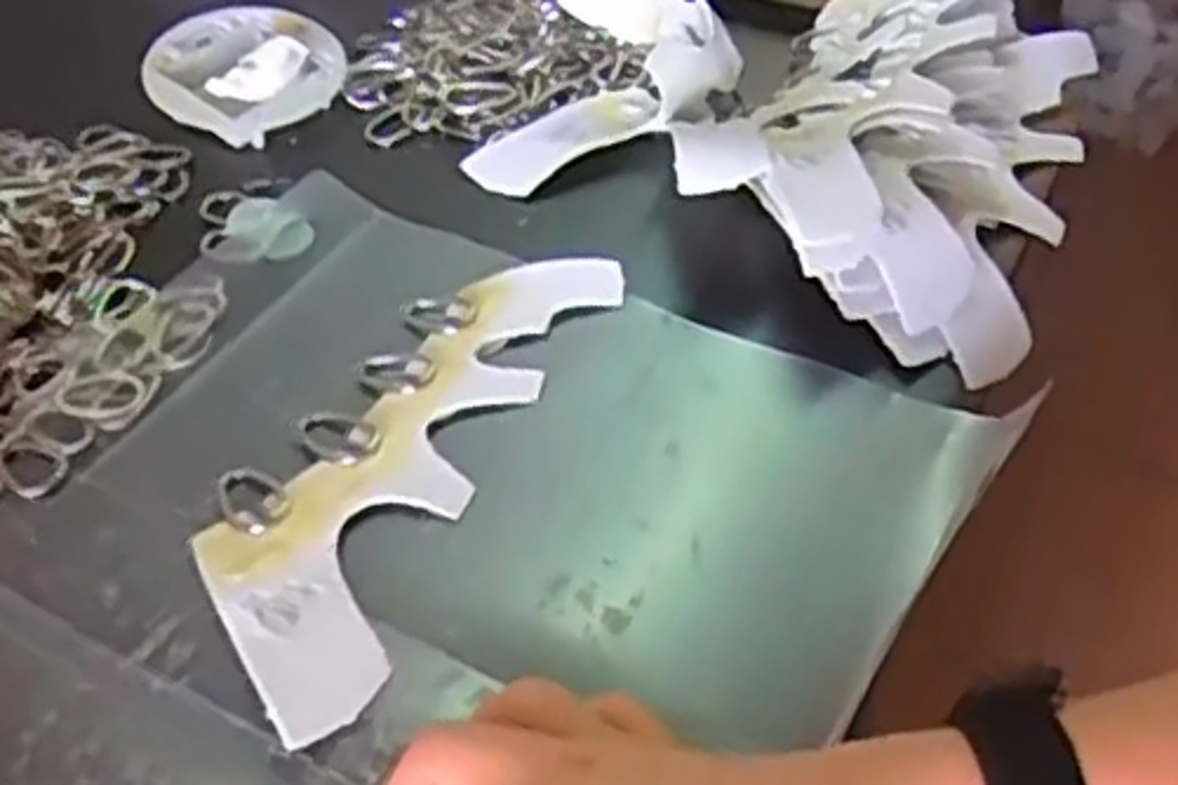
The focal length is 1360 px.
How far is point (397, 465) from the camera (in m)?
0.460
